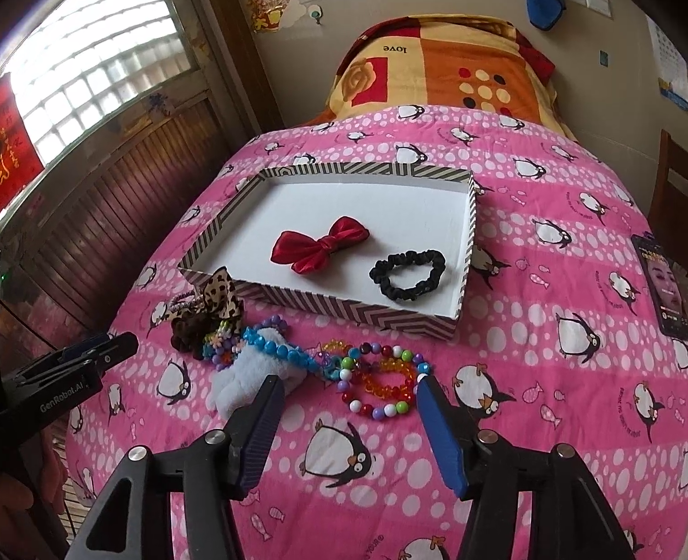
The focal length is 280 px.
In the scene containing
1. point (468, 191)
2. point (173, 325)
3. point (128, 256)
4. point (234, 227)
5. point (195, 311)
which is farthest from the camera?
point (128, 256)

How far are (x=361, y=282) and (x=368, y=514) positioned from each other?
20.9cm

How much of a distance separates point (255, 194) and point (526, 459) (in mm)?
469

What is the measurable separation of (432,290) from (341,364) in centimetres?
11.0

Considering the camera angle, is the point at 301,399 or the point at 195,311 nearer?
the point at 301,399

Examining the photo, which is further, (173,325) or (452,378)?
(173,325)

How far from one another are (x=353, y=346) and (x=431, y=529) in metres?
0.165

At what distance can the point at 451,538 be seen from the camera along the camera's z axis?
11.8 centimetres

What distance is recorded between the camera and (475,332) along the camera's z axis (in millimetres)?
221

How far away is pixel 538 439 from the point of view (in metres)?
0.147

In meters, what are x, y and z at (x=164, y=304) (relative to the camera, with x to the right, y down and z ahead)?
(-0.255, 0.028, 0.338)

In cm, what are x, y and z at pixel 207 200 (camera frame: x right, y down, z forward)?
(-26.3, -16.0, 48.3)

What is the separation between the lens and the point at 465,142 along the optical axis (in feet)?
1.332

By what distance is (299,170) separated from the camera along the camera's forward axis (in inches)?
16.53

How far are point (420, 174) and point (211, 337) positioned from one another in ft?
1.058

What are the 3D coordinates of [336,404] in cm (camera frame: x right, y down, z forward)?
(-0.6, 9.8, 20.7)

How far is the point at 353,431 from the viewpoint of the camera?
19.1 cm

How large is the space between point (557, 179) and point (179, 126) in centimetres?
80.6

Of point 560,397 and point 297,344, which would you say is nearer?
point 560,397

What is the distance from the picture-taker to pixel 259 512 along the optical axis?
154 millimetres

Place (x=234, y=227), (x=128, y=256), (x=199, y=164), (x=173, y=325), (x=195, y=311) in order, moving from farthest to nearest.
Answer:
(x=199, y=164) > (x=128, y=256) > (x=234, y=227) > (x=195, y=311) > (x=173, y=325)

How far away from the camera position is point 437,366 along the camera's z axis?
8.27 inches

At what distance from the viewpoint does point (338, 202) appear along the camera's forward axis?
38.0 cm
